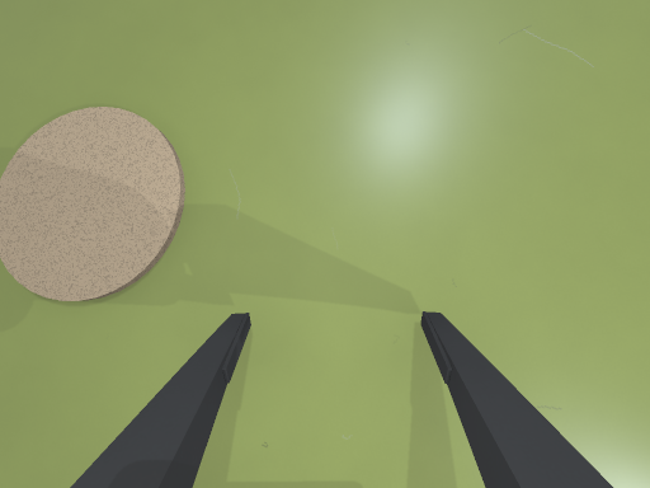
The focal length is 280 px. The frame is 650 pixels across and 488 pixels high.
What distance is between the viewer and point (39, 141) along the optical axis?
144 mm

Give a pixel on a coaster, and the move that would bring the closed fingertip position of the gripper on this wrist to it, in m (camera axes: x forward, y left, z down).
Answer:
[89, 203], offset (0.022, 0.117, -0.049)

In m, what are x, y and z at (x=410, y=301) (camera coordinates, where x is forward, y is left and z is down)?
(0.120, -0.036, 0.024)

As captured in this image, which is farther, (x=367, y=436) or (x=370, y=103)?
(x=370, y=103)

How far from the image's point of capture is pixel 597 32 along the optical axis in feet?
0.432

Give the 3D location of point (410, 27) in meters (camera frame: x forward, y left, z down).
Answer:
(0.140, -0.042, -0.107)

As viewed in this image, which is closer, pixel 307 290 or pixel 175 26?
pixel 307 290

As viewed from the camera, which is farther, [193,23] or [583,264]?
[193,23]

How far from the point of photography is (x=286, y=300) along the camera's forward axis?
12.5 centimetres

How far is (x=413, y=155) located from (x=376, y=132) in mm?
20

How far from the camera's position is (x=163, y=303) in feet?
0.424

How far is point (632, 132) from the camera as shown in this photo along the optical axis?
123 mm

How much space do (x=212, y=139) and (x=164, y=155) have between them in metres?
0.024

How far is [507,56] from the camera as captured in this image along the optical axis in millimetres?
134

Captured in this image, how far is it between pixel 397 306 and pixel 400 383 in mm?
30

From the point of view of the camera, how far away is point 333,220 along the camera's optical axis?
128 millimetres

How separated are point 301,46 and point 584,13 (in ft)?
0.442

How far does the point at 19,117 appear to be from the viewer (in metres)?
0.152
